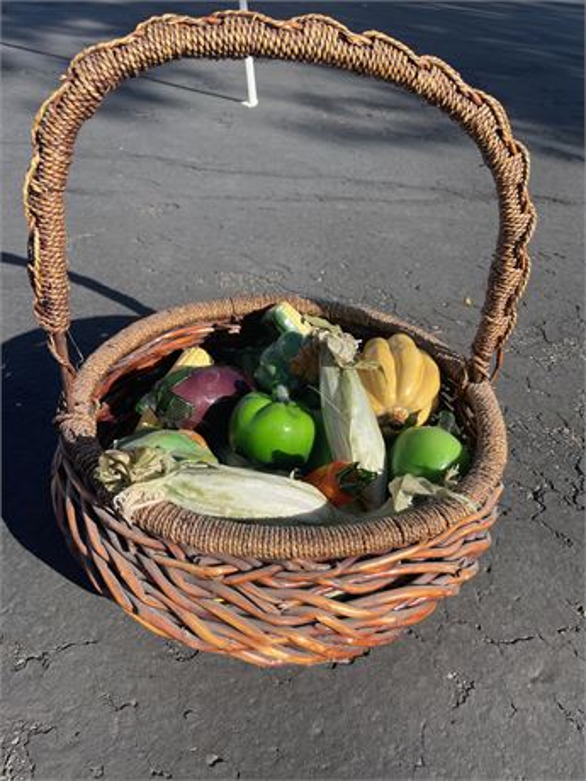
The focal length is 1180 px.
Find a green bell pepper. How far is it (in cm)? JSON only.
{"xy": [272, 432], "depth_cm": 100.5}
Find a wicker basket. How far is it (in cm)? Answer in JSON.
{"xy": [245, 557], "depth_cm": 87.2}
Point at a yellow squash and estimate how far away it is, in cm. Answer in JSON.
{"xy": [400, 381], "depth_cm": 106.1}
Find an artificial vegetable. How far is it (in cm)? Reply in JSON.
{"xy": [230, 494], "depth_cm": 92.3}
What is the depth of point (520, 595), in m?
1.104
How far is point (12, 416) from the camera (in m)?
1.295
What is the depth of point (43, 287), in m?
0.973
